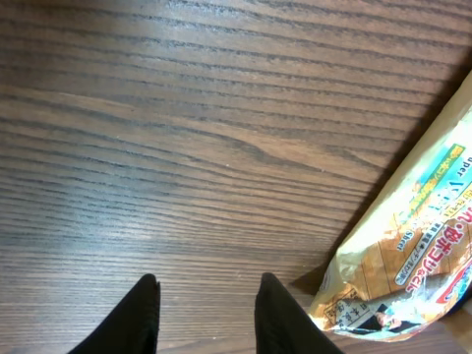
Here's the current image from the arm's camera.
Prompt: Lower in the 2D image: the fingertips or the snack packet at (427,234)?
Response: The fingertips are lower in the 2D image.

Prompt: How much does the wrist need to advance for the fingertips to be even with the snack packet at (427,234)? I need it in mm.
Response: Roughly 92mm ahead of the tips.

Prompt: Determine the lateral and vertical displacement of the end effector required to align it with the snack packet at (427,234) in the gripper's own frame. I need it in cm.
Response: Go 14.2cm right and 4.7cm down.

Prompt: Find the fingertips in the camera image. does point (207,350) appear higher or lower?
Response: In the camera image, point (207,350) appears lower than the fingertips.

